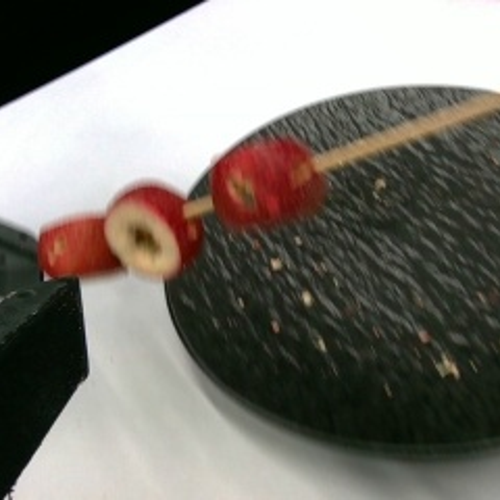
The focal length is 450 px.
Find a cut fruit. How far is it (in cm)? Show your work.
Location: (155, 240)
Opposite edges: (126, 194), (182, 269)
Size in the image = √((182 − 126)² + (269 − 194)²) = 94 px
Physical size ≈ 2.8 cm
Depth = focal length × physical size / size in the image = 450 × 2.8 / 94 = 13.4 cm
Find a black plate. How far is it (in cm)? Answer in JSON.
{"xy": [357, 338], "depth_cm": 17.6}
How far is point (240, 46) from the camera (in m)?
0.415
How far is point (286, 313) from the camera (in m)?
0.192
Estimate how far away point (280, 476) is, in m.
0.161
